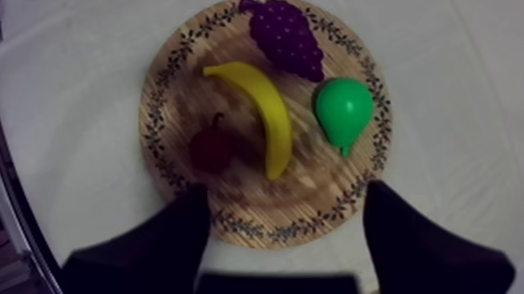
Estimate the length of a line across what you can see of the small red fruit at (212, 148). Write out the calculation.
True size ≈ 5.1 cm
Endpoints: (195, 167), (228, 133)
Size in the image = √((228 − 195)² + (167 − 133)²) = 47 px
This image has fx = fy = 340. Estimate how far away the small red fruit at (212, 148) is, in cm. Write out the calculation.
Depth = focal length × true size ÷ size in the image = 340 × 5.1 ÷ 47 = 36.9 cm
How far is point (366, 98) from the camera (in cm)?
36.3
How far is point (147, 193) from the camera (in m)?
0.351
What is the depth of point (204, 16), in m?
0.374
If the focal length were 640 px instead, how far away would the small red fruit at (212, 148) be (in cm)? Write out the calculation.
Depth = focal length × true size ÷ size in the image = 640 × 5.1 ÷ 47 = 69.4 cm
